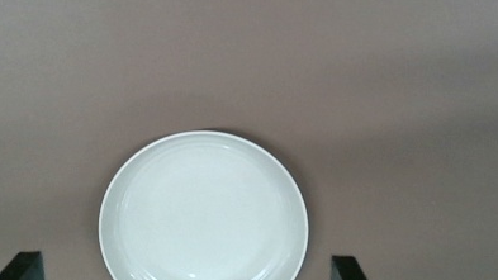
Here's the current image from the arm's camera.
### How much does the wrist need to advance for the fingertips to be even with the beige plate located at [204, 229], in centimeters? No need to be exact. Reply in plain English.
Looks like 30 centimeters.

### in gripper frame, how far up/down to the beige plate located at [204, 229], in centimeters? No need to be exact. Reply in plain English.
Shift 11 centimeters down.

